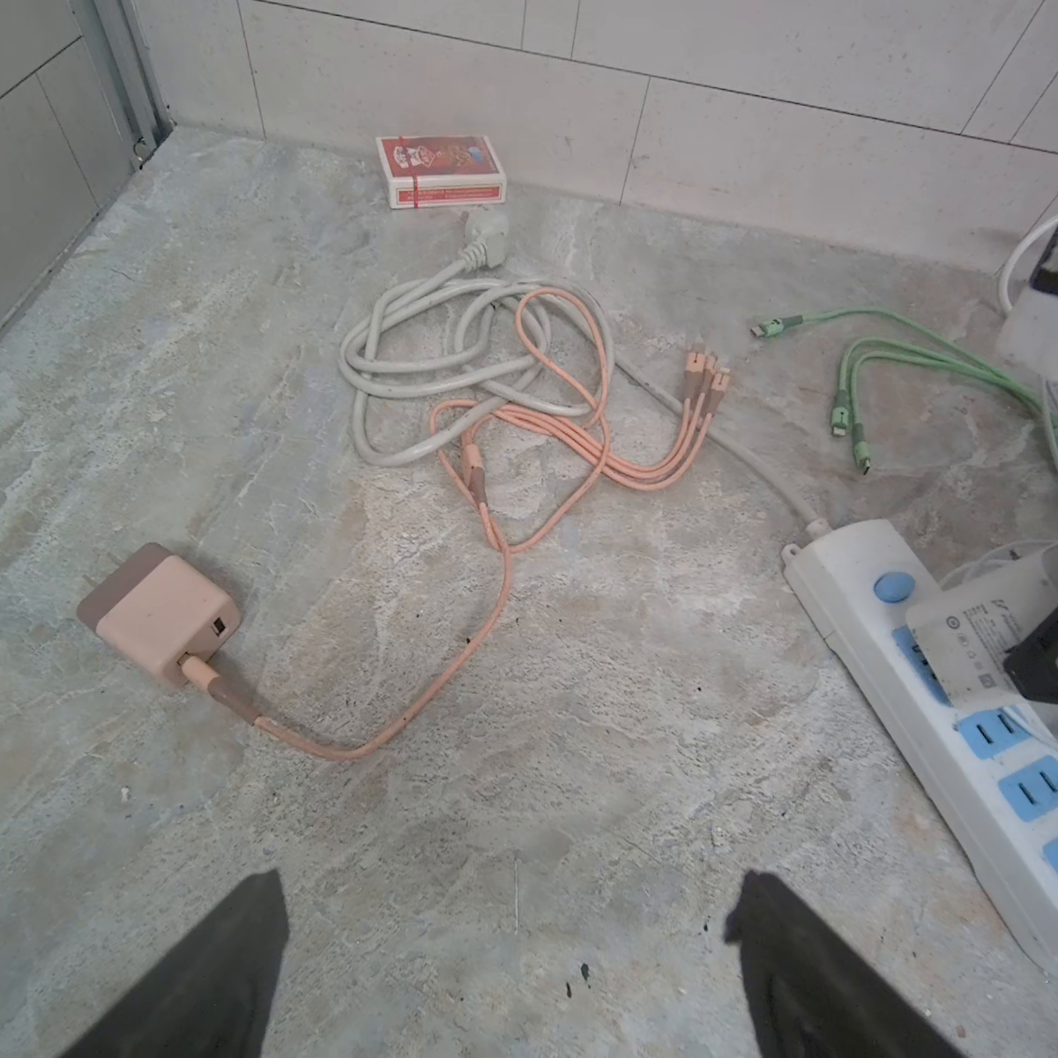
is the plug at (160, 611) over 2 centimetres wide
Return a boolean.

true

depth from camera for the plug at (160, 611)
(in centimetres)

24

